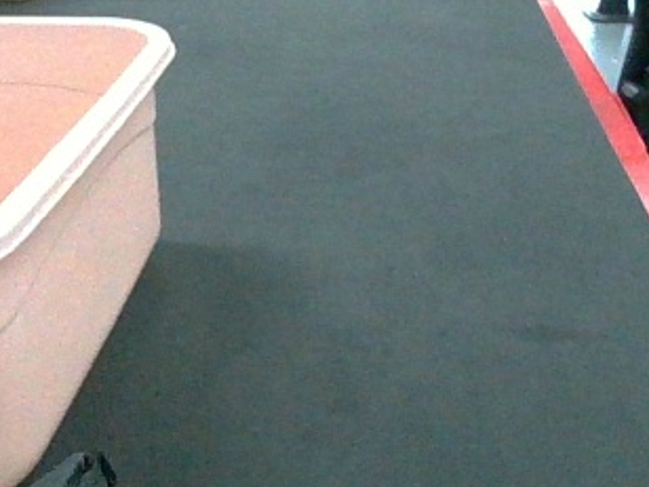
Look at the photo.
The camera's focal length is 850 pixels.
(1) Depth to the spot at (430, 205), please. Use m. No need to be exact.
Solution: about 0.67 m
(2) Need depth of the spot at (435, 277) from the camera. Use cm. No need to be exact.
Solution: about 57 cm
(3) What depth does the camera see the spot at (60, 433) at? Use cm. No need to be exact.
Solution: about 44 cm
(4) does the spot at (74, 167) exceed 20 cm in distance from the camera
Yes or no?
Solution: yes
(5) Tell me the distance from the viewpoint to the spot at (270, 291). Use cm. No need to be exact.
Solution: about 55 cm
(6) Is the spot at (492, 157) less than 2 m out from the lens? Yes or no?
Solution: yes
